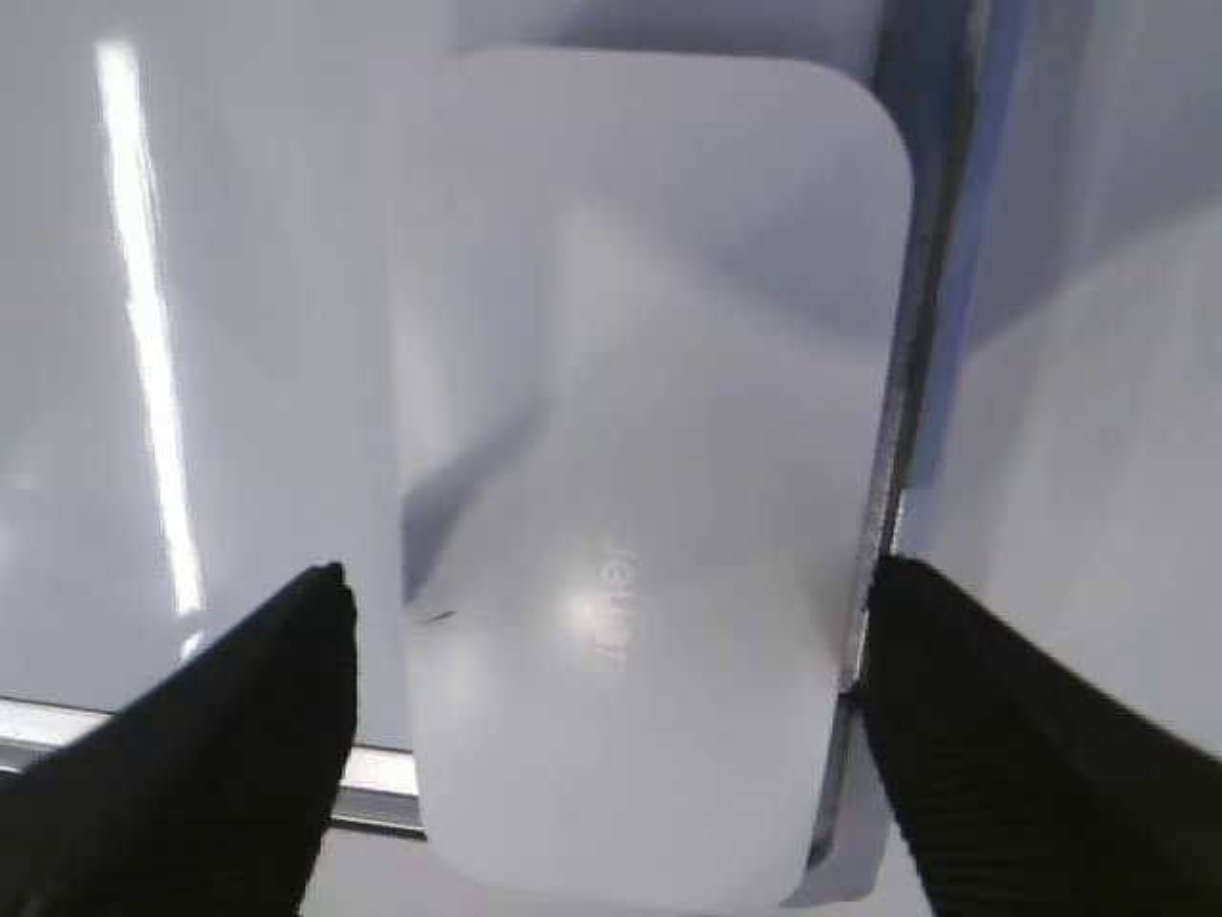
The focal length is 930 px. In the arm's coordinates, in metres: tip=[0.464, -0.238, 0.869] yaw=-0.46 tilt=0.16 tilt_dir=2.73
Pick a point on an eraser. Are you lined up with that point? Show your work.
Eraser: pixel (650, 478)
Where the gripper would land: (611, 598)
Offset right in the picture ≈ 0.005 m
Offset up in the picture ≈ 0.018 m
Picture right, in the arm's axes = (cos(yaw), sin(yaw)) = (cos(-0.46), sin(-0.46)) = (0.896, -0.444)
Picture up, in the arm's axes = (-sin(yaw), cos(yaw)) = (0.444, 0.896)
Move = offset right × picture right + offset up × picture up = 0.005 × (0.896, -0.444) + 0.018 × (0.444, 0.896) = (0.012, 0.014) m
New position = tip + move = (0.464, -0.238) + (0.012, 0.014) = (0.476, -0.224) m
Length of the move = √(0.012² + 0.014²) = 0.018 m
Lined up (within 0.02 m)? 0.018 < 0.02, so yes
